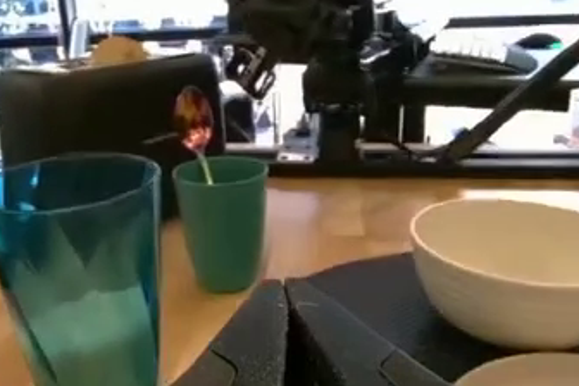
Should a centred tool travel towards or away from the right side of the frame to grab the tumbler?
Away from
A list sorted from nearest to farthest from the camera puts the tumbler before the cup. Is that order correct or wrong?
Correct
Does a tool sliding straight from the tumbler to the cup move toward the image's right edge?
Yes
Suppose someone insists the tumbler is not closer to the camera than the cup. Are they right or wrong?
Wrong
Treating the image as a 2D array with row 0 at the bottom, is the cup in a lower-numbered row than the tumbler?
No
